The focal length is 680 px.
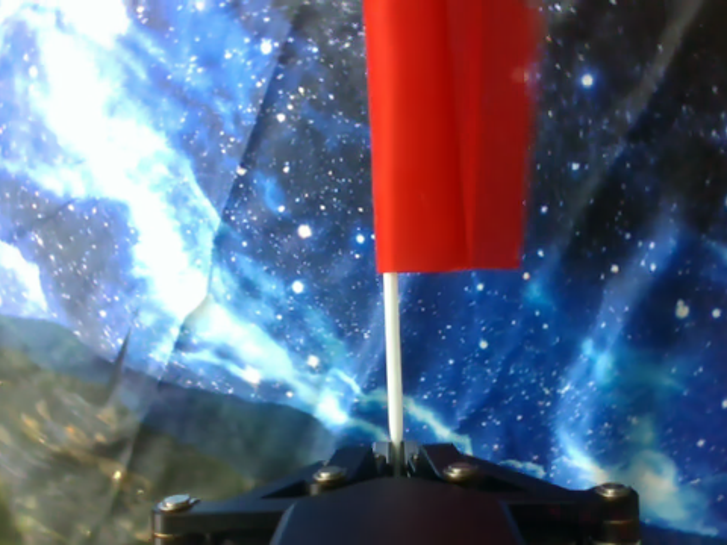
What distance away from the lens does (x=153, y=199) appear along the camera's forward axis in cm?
48.3

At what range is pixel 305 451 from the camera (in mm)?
490

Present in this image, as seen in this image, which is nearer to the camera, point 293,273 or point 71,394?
point 293,273

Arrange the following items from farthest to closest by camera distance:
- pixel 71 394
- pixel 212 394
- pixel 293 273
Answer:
pixel 71 394, pixel 212 394, pixel 293 273

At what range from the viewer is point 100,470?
0.551 metres

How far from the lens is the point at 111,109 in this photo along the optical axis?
0.477 m

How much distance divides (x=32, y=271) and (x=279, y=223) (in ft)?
0.670

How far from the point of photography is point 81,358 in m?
0.531

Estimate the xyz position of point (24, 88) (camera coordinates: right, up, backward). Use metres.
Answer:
(-0.235, 0.128, -0.494)

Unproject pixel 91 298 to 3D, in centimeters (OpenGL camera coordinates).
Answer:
(-19.8, -1.9, -51.6)

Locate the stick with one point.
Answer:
(391, 356)

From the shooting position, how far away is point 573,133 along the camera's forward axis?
389 millimetres

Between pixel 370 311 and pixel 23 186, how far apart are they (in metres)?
0.271

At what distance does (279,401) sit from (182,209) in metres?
0.150

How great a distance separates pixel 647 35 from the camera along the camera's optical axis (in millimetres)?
366

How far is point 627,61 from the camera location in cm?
37.1

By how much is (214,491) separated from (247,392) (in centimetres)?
8.7

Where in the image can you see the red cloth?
[447,137]

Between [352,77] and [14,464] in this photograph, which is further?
[14,464]
